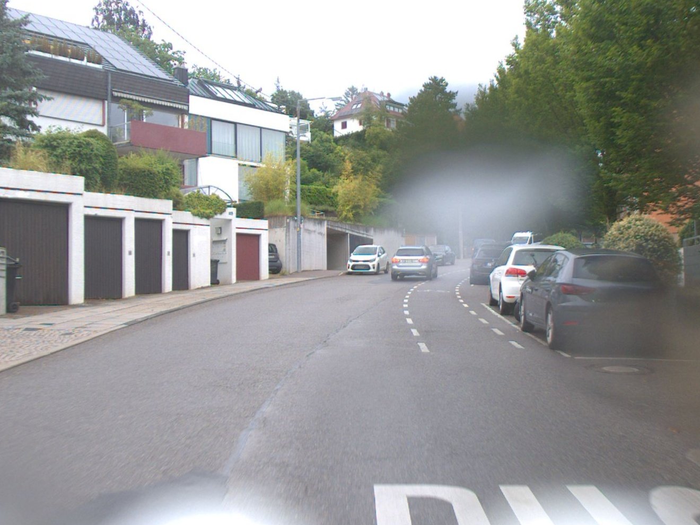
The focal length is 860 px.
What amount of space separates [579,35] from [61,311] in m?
11.8

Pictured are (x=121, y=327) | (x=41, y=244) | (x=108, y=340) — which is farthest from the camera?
(x=41, y=244)

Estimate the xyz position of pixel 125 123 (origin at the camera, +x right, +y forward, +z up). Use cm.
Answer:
(-1099, 4215, 647)

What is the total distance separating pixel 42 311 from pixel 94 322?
3176 millimetres

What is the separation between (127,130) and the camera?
42242mm

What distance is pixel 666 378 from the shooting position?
9901 mm

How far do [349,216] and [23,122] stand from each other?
3274cm

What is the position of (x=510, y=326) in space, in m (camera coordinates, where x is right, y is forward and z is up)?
(2.99, 15.83, -1.14)

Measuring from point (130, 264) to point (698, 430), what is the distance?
19.2 meters

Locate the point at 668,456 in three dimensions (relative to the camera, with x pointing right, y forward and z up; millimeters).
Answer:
(2347, 6257, -1363)

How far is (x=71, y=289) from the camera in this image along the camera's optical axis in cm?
2011

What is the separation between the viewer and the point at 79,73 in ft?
132

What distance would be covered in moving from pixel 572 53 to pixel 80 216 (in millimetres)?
12268

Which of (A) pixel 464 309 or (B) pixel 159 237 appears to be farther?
(B) pixel 159 237

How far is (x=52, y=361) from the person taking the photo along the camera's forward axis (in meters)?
11.0

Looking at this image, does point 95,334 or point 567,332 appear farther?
point 95,334

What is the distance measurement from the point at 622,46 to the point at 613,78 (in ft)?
3.41

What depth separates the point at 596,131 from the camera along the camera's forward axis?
13627mm

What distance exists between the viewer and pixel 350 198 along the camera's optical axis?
63.6 metres

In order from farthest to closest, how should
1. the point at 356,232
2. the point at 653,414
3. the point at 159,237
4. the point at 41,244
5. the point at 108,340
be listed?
the point at 356,232
the point at 159,237
the point at 41,244
the point at 108,340
the point at 653,414

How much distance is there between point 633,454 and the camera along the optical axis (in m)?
6.34

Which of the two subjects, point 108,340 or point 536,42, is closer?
point 108,340

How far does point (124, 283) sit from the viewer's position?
78.3 feet
